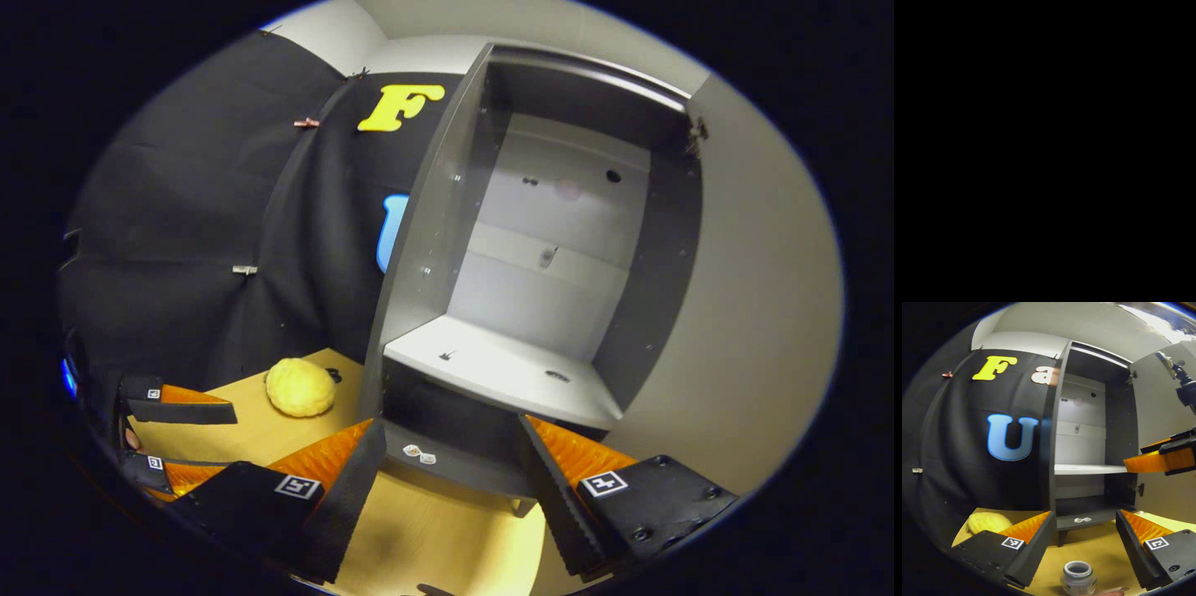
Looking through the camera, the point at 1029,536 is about 9 cm away.
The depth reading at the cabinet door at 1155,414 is 34 cm.
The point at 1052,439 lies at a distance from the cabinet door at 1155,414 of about 39 cm.
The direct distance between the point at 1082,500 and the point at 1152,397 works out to 61 cm.
